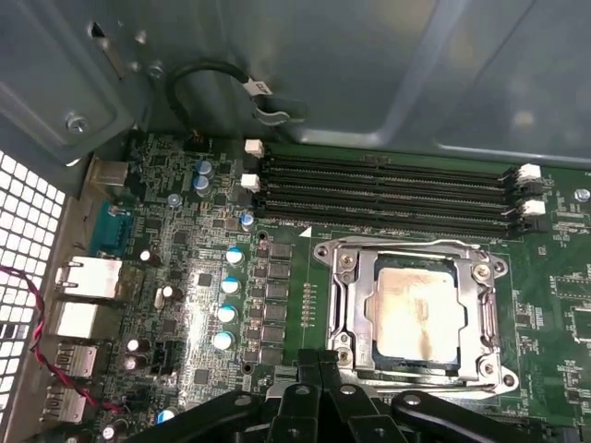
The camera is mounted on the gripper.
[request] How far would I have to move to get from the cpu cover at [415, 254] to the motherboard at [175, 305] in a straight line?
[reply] 12.4 cm.
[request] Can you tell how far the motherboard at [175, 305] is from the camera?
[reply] 18.2 cm.
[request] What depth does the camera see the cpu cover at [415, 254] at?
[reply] 18.8 cm.
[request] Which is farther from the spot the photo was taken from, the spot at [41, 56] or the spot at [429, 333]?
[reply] The spot at [429, 333].
